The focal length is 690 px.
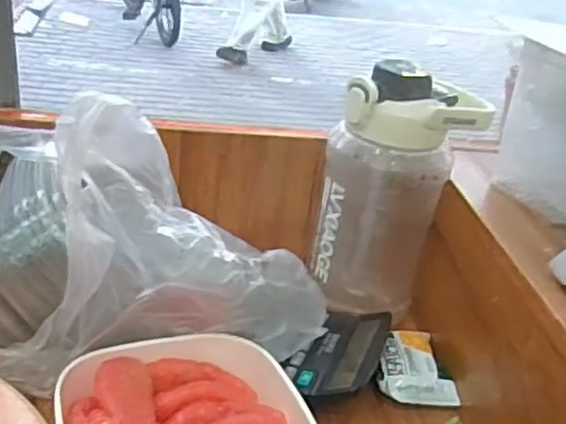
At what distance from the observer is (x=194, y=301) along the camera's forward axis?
0.47m

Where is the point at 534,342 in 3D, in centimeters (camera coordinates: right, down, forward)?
(16.9, 8.9, 47.4)

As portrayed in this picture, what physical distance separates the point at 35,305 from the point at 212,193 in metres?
0.23

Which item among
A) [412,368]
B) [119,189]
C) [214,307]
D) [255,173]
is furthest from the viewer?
[255,173]

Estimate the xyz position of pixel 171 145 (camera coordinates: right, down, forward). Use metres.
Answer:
(-0.103, -0.061, 0.634)

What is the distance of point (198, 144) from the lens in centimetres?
64.5

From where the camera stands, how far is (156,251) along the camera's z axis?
1.444 feet

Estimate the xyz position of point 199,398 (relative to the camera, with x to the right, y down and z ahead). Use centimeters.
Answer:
(-6.1, 13.7, 49.2)

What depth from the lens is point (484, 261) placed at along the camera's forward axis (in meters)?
0.55

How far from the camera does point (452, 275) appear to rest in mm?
606

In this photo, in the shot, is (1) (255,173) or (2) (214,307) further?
(1) (255,173)

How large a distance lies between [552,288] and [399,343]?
159 millimetres

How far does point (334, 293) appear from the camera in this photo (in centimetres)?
63.7

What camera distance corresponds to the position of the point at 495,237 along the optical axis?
0.53 metres

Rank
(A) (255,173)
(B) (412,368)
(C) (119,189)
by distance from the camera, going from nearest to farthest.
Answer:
(C) (119,189) → (B) (412,368) → (A) (255,173)

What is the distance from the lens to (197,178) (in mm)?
658

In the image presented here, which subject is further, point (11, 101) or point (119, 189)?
point (11, 101)

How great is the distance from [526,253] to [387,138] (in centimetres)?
14.2

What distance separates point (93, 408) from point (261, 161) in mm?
300

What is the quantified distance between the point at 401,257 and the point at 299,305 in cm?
13.7

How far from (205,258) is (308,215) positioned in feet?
0.85

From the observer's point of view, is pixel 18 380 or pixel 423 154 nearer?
pixel 18 380

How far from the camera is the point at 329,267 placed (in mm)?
634
